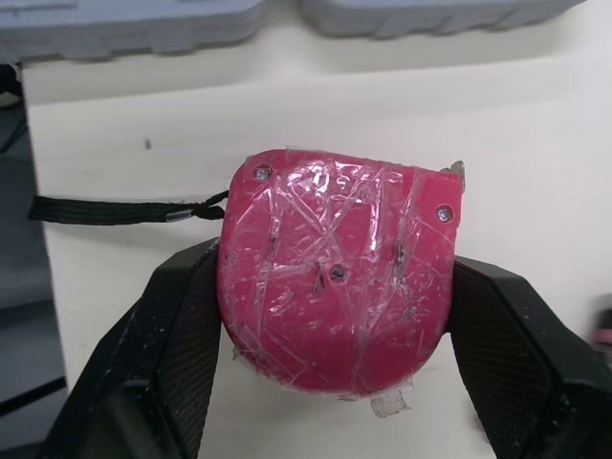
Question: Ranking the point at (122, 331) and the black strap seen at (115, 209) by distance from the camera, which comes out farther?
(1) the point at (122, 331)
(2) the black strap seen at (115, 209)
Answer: 2

